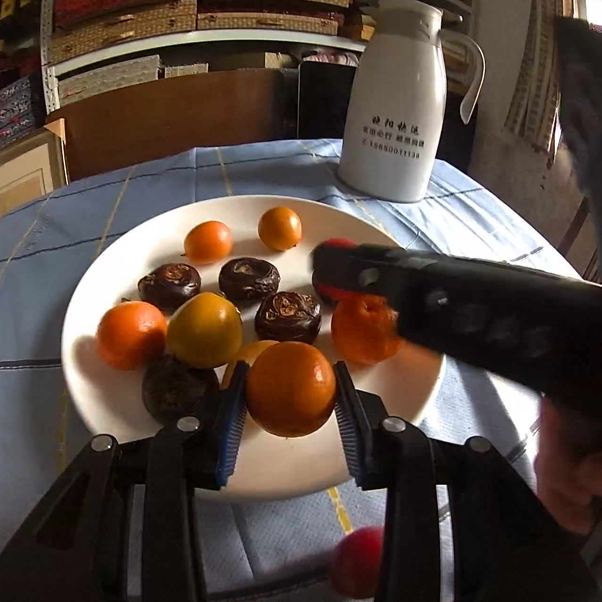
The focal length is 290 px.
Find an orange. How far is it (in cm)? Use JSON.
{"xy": [291, 388], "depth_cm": 9.3}
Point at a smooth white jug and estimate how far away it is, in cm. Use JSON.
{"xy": [394, 110], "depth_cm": 28.7}
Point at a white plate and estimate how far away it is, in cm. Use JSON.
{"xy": [86, 318], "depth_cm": 16.0}
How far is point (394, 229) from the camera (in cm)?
31.3
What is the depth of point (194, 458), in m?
0.07
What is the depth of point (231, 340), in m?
0.13
